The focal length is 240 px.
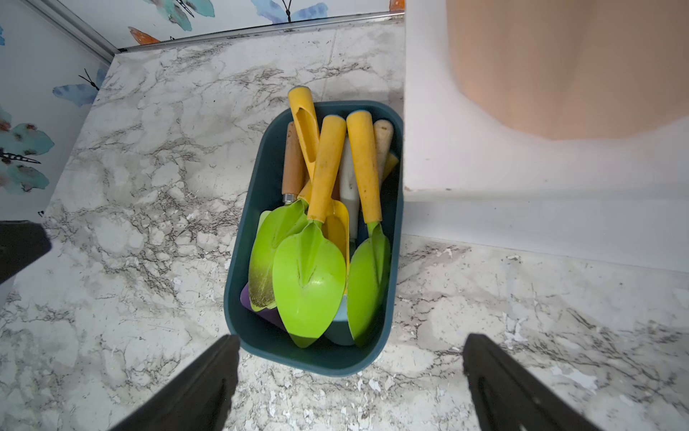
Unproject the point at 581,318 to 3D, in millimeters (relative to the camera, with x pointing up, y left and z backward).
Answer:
(-88, -212, -217)

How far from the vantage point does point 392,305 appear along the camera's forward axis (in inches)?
7.75

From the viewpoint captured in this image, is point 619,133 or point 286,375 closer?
point 619,133

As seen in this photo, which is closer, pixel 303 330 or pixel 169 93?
pixel 303 330

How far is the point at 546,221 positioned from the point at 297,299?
0.24 metres

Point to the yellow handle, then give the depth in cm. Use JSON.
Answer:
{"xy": [328, 167], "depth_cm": 23.2}

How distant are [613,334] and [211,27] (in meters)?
0.70

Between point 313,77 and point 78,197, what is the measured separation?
46.7 centimetres

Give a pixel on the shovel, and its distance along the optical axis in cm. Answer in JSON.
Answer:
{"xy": [309, 275], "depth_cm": 20.8}

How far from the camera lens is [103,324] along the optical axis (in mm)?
347

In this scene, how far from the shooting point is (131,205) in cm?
39.3

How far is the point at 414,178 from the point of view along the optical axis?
12.0 centimetres

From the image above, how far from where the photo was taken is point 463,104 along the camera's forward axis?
0.12 m

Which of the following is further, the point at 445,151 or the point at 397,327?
the point at 397,327

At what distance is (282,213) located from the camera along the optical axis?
24.6 centimetres

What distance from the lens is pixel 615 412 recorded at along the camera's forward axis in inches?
7.75

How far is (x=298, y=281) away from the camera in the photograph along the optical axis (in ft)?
0.68

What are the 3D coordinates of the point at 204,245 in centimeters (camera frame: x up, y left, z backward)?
(-4.1, 19.7, -33.7)

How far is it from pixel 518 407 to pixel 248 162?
0.37 metres
